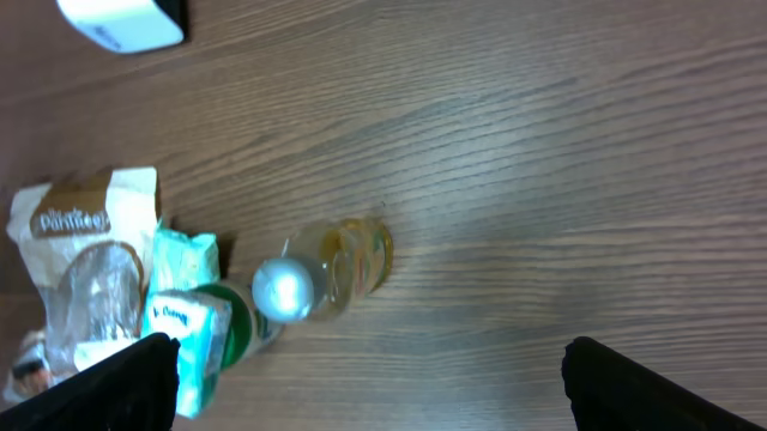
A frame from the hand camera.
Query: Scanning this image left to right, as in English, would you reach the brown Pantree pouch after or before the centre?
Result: before
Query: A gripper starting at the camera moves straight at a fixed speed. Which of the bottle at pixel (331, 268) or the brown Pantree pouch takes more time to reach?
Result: the brown Pantree pouch
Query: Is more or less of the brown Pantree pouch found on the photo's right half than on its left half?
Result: less
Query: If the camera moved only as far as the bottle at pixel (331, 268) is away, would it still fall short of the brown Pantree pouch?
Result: yes
